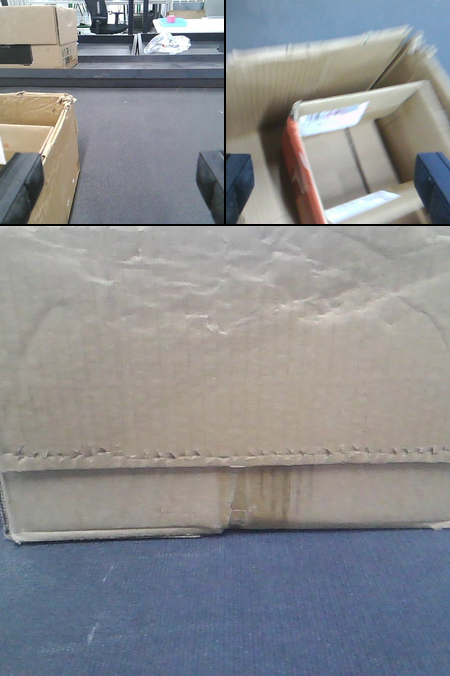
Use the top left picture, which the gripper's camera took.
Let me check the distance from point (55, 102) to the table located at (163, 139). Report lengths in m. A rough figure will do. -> I'd say 0.32 m.
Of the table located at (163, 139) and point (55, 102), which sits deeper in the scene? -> That would be the table located at (163, 139).
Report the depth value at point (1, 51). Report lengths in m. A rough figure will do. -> Maybe 0.87 m.
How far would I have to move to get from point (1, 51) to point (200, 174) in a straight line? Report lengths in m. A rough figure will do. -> About 0.92 m, straight-line.
